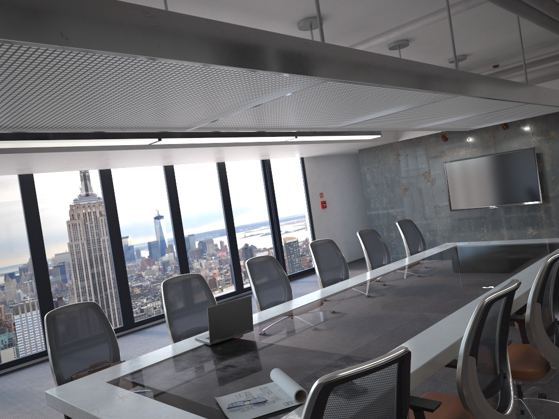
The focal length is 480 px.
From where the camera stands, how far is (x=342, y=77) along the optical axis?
262cm

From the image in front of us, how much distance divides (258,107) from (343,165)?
28.5 ft

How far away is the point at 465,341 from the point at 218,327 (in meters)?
1.83

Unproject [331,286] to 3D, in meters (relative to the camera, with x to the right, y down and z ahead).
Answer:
(0.53, 0.79, 4.96)

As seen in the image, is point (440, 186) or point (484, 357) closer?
point (484, 357)

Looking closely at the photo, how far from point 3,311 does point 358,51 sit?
5.86m

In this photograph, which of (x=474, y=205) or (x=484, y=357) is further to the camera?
(x=474, y=205)

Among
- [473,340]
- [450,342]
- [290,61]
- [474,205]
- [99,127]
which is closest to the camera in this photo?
[473,340]

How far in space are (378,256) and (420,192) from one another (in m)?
4.08

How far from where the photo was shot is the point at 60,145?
13.8 ft

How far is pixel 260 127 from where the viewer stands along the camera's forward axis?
3.99m

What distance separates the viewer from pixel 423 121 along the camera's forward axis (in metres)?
5.27

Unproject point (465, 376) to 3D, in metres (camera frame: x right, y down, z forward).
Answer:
(0.84, 0.75, 2.18)

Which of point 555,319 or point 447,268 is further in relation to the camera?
point 447,268

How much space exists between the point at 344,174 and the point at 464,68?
440 cm

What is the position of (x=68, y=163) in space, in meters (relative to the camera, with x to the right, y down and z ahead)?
(-2.66, -0.57, 6.10)

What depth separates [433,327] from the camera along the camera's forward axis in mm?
3099

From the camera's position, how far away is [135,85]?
2.21 m

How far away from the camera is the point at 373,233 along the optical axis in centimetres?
626

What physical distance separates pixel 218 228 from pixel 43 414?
15.6 feet

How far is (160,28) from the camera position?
183 centimetres

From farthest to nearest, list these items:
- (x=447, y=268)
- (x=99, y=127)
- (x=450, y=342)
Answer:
(x=447, y=268), (x=99, y=127), (x=450, y=342)

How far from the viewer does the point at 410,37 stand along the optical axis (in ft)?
18.5
